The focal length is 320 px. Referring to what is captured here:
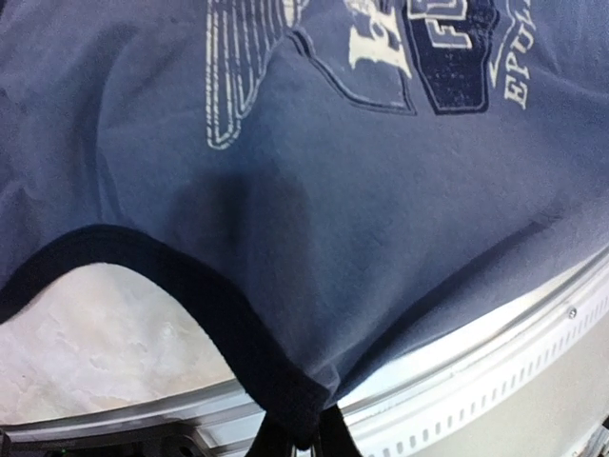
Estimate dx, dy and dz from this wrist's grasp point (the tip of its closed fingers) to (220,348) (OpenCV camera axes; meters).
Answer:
(-0.037, 0.004, 0.044)

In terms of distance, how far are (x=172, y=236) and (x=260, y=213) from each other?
3.9cm

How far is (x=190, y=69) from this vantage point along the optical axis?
0.115 meters

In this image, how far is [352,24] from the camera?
124 millimetres

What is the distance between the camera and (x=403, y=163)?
0.460ft

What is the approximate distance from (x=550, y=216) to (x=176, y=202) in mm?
219

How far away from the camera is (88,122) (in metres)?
0.107

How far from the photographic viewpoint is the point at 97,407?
0.471 ft

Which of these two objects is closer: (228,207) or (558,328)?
(228,207)

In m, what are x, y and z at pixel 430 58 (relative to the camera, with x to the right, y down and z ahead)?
(0.062, -0.079, 0.133)

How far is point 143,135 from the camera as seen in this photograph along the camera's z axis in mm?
116

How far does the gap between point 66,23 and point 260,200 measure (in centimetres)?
11.4

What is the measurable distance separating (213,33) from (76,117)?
0.066 m

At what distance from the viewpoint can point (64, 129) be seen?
10.4 cm

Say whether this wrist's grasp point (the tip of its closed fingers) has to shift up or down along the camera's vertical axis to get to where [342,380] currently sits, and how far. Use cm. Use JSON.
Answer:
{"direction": "down", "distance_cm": 2.9}

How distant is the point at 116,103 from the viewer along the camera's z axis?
0.109 metres

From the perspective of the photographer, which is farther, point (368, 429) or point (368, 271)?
point (368, 271)

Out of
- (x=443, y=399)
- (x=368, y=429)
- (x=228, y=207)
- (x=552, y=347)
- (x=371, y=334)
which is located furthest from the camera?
(x=552, y=347)

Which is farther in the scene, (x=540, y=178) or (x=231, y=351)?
(x=540, y=178)

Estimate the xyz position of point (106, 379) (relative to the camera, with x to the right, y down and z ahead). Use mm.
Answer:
(-107, 85, 141)

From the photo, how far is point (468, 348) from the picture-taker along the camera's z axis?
0.611ft

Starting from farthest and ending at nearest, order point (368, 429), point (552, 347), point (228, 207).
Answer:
1. point (552, 347)
2. point (228, 207)
3. point (368, 429)

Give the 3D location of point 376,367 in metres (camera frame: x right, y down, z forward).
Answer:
(0.040, 0.078, 0.161)

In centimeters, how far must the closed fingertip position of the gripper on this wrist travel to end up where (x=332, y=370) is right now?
6.0

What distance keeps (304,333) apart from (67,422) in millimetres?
169

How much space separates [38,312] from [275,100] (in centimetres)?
16.0

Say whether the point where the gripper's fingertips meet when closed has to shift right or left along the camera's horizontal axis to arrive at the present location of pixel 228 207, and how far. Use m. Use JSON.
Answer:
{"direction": "left", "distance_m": 0.030}
